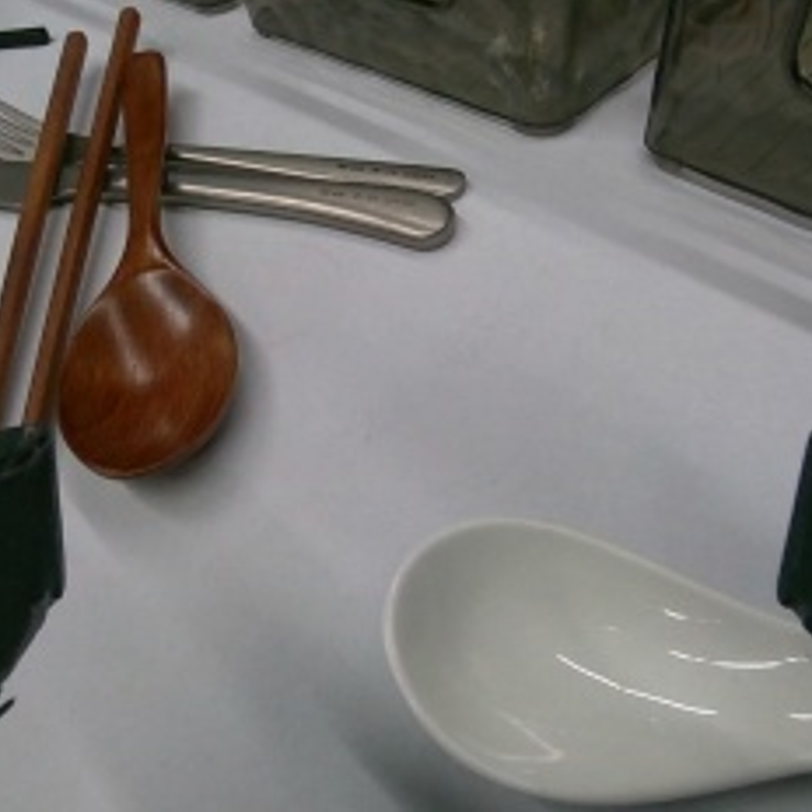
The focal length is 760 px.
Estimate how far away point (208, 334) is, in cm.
17.5
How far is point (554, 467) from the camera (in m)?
0.152
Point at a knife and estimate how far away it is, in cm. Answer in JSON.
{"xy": [397, 215], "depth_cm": 20.5}
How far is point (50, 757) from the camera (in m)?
0.131
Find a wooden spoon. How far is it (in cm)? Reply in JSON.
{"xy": [148, 372], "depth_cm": 16.8}
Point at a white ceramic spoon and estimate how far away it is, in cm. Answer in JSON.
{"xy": [614, 687], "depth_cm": 11.7}
